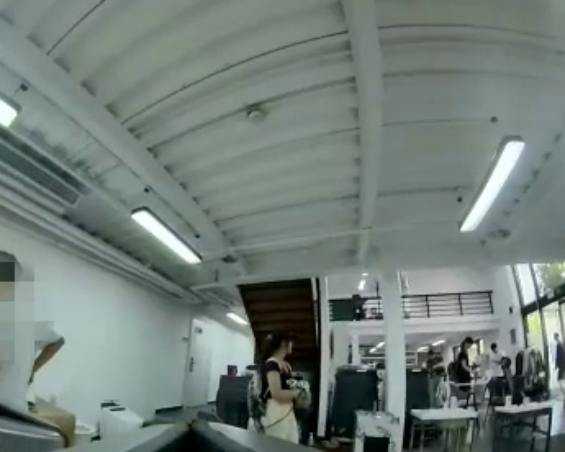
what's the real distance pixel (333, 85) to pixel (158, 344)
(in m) 4.10
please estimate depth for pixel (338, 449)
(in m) 2.38
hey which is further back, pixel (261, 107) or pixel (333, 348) pixel (333, 348)
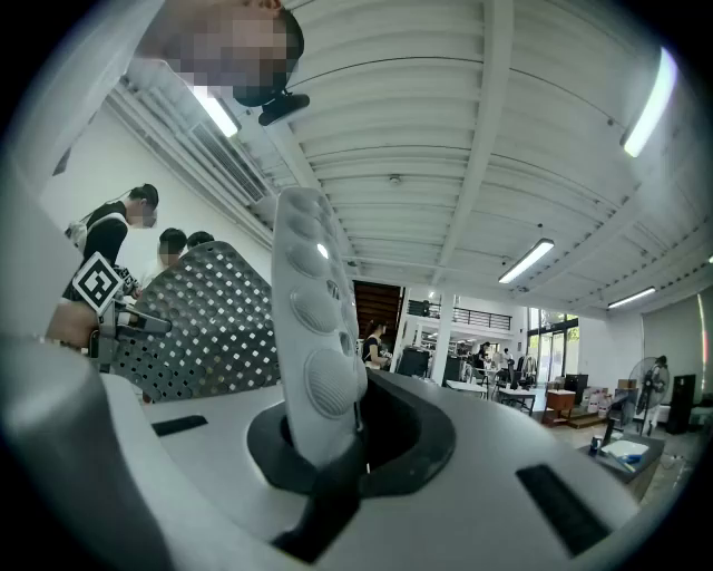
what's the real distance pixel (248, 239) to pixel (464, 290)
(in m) 4.37
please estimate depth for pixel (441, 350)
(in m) 3.00
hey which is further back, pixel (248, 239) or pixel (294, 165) pixel (248, 239)
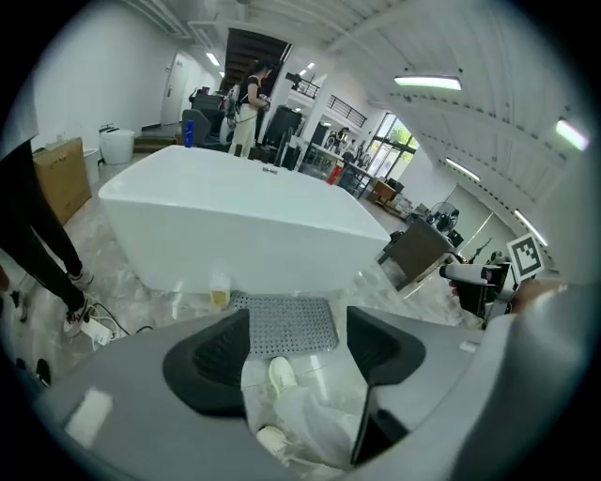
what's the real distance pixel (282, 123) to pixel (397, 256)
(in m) 3.27
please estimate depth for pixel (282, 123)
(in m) 2.51
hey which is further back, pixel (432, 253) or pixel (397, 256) pixel (397, 256)
